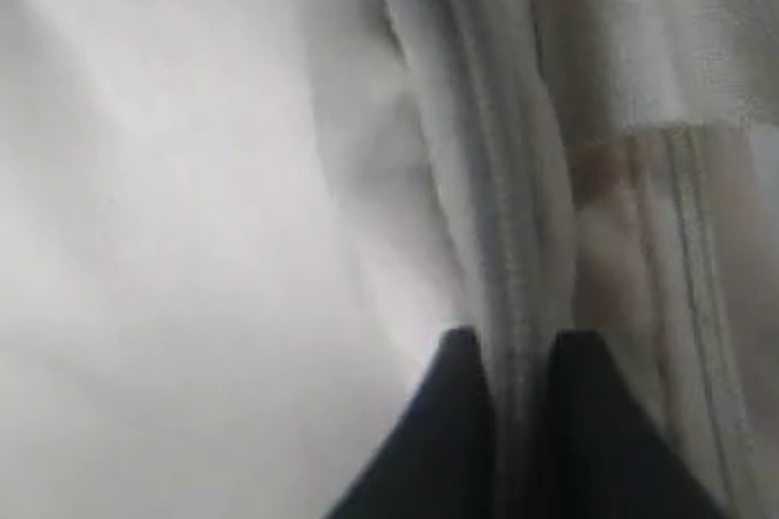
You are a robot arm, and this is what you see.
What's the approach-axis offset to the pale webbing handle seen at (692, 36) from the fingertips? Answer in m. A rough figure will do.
roughly 0.04 meters
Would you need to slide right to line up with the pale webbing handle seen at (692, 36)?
yep
